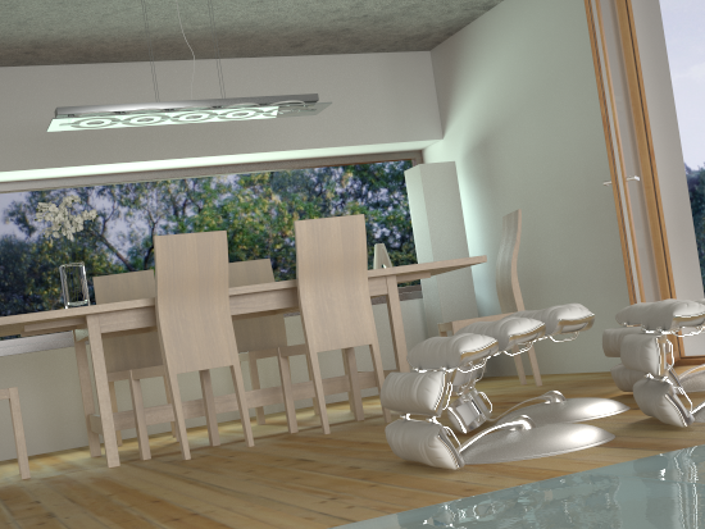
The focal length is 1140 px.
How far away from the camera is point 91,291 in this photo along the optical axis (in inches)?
310

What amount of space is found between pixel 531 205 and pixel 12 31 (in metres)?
3.30

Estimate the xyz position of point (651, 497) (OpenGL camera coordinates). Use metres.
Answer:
(0.64, -0.50, -2.38)

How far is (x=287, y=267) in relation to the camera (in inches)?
330

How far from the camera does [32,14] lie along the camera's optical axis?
21.2ft

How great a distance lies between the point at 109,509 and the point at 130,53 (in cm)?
436

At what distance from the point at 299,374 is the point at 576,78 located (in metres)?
2.77

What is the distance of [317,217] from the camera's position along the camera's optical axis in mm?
8489

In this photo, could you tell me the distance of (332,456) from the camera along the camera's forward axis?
429cm

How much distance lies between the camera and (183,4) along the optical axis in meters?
6.62

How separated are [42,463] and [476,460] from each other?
365 centimetres

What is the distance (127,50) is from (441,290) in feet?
8.48

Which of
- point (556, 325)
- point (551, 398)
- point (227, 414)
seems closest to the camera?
point (556, 325)

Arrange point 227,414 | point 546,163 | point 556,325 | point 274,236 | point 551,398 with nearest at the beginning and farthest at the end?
point 556,325, point 551,398, point 546,163, point 227,414, point 274,236

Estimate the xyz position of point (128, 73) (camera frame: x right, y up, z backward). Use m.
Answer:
(-1.47, 1.26, -7.69)

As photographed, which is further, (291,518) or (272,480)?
(272,480)

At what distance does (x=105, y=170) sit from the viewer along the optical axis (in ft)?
25.6

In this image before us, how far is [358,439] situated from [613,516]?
262 cm

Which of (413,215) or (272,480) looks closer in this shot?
(272,480)

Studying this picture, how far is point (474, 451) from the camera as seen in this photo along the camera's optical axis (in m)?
3.46

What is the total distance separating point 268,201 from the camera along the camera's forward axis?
8372mm

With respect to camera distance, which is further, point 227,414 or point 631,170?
point 227,414

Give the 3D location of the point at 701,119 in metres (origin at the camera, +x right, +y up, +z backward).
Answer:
(6.12, 2.54, -19.66)
